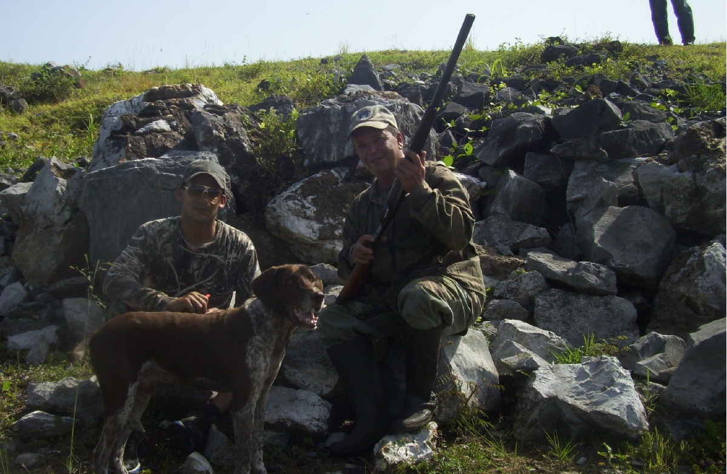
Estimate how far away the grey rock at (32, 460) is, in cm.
392.4
